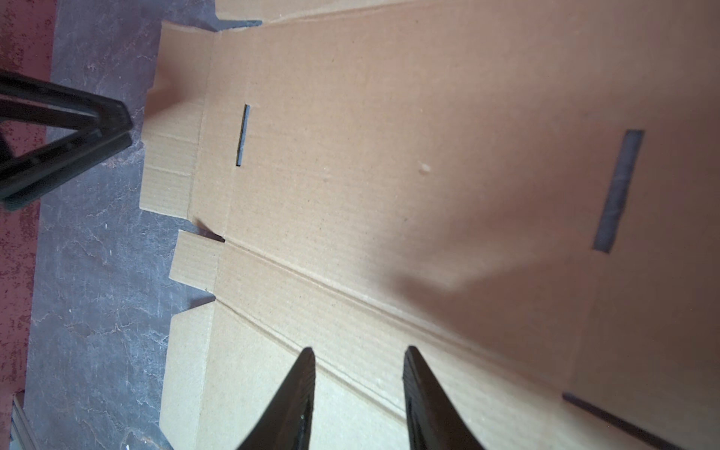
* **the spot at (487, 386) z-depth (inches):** 4.1
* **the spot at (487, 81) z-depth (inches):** 4.2
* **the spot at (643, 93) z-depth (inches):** 3.3
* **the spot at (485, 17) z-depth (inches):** 4.2
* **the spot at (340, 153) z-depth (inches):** 5.5
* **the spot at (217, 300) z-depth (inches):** 7.4
